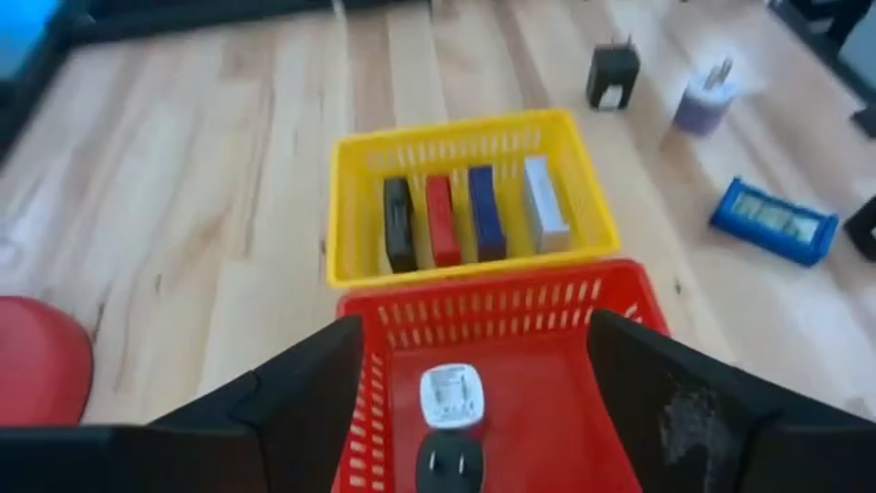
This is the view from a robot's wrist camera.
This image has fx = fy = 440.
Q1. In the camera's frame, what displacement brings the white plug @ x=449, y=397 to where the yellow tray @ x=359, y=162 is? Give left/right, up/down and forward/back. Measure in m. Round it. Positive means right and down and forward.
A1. [-0.06, -0.13, 0.09]

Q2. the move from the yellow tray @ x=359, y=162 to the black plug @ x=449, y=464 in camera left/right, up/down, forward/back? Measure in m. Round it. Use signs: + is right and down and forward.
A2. [0.06, 0.15, -0.10]

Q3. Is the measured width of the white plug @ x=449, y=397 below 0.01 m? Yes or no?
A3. No.

